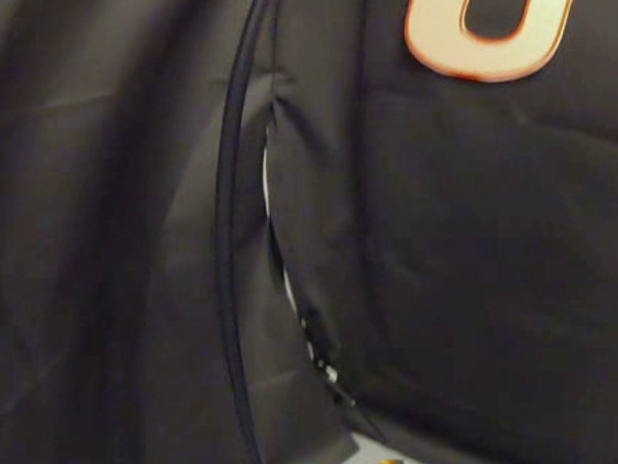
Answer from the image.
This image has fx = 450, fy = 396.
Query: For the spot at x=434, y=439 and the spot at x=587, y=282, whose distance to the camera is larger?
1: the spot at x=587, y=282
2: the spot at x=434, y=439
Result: 2
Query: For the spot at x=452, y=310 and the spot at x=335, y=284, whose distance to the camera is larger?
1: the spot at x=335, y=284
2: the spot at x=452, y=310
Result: 1
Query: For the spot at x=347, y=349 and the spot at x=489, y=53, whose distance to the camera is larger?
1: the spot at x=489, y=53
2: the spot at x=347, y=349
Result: 2
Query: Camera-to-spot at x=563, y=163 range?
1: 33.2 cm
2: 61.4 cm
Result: 2
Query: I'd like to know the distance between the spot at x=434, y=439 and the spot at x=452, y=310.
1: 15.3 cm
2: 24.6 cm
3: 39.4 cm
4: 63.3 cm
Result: 3
